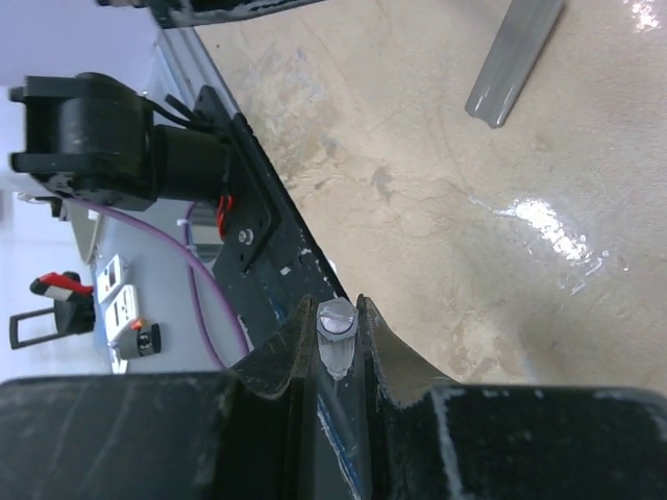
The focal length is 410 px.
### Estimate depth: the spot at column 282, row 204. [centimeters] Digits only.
32.0

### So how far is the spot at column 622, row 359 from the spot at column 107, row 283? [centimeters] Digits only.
68.2

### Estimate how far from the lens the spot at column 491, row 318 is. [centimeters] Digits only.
19.3

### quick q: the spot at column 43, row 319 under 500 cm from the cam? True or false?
True.

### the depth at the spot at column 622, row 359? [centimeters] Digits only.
15.3

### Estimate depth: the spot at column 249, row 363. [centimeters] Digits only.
8.6

